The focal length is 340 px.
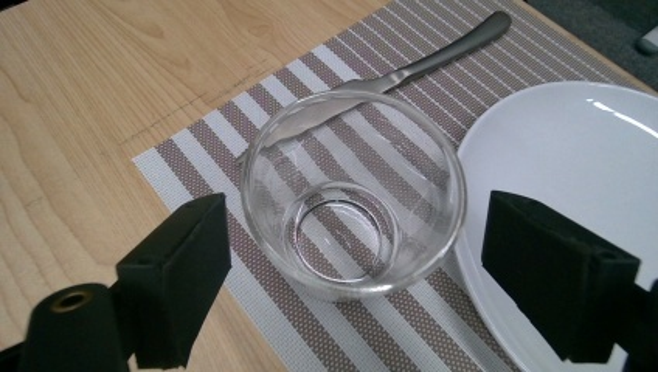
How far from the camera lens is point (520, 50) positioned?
0.25 m

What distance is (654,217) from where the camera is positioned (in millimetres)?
195

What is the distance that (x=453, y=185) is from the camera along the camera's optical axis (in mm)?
121

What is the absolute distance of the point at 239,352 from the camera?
0.16 meters

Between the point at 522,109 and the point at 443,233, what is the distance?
139mm

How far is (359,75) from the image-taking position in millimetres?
233

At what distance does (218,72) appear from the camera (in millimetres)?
229

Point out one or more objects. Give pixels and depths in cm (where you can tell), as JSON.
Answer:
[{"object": "striped placemat", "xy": [233, 155], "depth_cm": 20.5}, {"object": "clear empty glass", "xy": [353, 192]}, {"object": "knife", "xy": [433, 59], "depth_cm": 23.4}, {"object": "white plate", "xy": [573, 146], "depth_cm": 21.1}]

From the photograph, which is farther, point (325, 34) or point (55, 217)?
point (325, 34)

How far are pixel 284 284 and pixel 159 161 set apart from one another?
0.10 metres

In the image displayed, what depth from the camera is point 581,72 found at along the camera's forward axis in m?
0.24

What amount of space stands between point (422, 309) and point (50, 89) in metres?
0.27

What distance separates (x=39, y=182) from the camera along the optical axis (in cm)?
19.3

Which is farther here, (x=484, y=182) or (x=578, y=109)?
(x=578, y=109)

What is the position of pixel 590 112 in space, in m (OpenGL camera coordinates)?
(0.171, 0.049, -0.217)

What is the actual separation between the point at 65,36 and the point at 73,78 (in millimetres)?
40

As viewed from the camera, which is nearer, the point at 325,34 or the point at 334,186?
the point at 334,186

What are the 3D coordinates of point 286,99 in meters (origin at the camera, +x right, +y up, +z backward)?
(-0.027, 0.057, -0.222)
